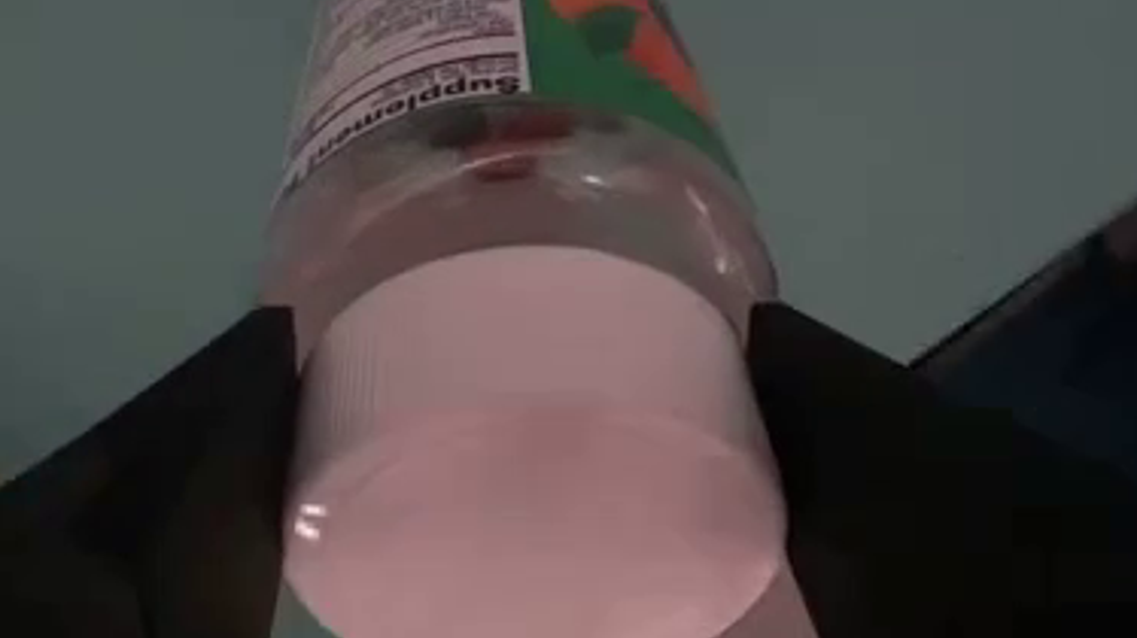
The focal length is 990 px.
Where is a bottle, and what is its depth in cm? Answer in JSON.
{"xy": [521, 271], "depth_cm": 9.2}
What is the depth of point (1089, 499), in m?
0.063
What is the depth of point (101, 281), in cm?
24.3
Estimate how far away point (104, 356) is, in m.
0.252
